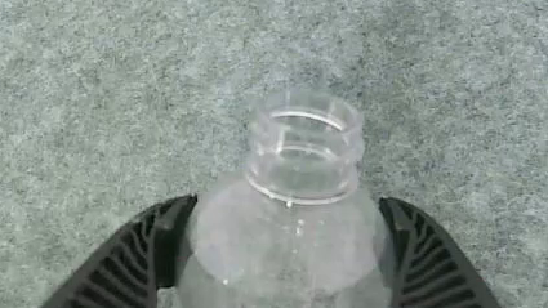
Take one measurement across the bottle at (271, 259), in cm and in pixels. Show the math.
Physical span ≈ 4.6 cm
Edge pixels: (179, 259), (393, 259)
Span in the image = 393 − 179 = 214 px
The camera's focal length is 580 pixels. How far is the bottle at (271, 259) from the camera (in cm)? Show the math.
Depth = focal length × physical span ÷ span in the image = 580 × 4.6 ÷ 214 = 12.5 cm
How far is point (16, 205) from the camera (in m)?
0.243
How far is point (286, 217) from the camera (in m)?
0.124
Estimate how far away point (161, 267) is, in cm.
12.3
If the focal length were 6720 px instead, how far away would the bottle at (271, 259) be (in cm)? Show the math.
Depth = focal length × physical span ÷ span in the image = 6720 × 4.6 ÷ 214 = 144.4 cm
